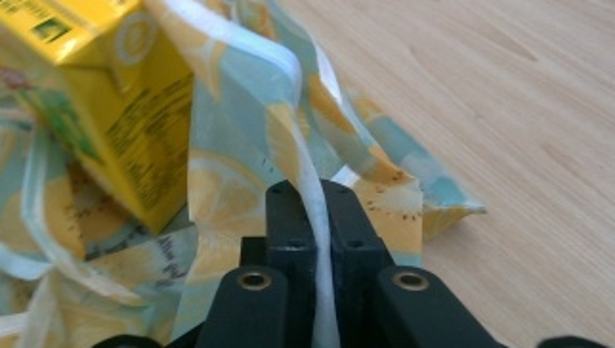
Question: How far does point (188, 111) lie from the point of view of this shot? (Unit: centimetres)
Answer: The camera is 15 cm from point (188, 111).

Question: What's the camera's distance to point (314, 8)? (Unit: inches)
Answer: That's 10 in.

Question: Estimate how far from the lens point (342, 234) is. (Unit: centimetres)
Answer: Its depth is about 8 cm.

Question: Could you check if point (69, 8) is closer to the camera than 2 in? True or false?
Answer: False

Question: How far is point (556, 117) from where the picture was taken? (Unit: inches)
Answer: 9 in from the camera.

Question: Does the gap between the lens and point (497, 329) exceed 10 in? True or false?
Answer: False

